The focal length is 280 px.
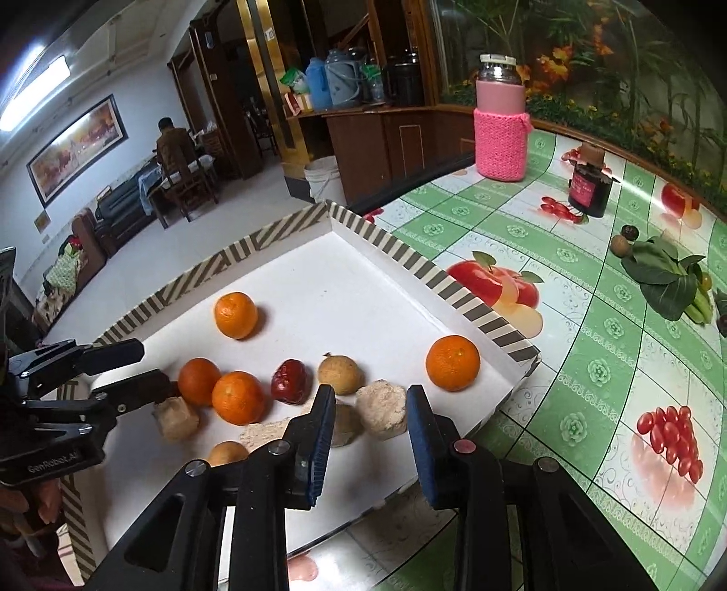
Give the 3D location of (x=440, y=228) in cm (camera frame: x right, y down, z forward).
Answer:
(7.5, -9.6, 26.7)

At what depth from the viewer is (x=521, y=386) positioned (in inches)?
5.96

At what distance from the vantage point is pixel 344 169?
1.498 metres

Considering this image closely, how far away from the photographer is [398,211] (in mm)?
295

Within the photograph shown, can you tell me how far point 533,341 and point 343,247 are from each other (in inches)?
7.04

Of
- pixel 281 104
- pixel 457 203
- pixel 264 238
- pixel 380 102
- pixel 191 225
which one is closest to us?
pixel 264 238

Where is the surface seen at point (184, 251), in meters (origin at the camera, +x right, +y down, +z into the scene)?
(-1.594, -0.626, 2.029)

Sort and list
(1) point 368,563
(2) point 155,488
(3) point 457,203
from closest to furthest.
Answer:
1. (1) point 368,563
2. (2) point 155,488
3. (3) point 457,203

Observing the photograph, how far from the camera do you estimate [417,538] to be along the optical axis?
10.7cm

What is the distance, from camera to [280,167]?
2985 millimetres

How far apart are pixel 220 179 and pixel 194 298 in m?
3.932

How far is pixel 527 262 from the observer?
0.713ft

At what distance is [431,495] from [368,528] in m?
0.074

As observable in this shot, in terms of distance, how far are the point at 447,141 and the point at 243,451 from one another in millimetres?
1423

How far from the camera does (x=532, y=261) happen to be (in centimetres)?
21.7

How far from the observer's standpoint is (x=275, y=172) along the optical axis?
115.04 inches

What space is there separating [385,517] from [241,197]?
10.275ft

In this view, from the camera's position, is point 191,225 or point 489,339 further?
point 191,225

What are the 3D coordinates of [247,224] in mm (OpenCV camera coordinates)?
(-970, -807, 2049)

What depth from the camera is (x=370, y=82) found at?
3.459ft

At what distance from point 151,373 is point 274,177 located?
3242mm

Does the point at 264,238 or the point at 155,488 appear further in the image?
the point at 264,238

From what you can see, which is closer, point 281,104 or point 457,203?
point 457,203
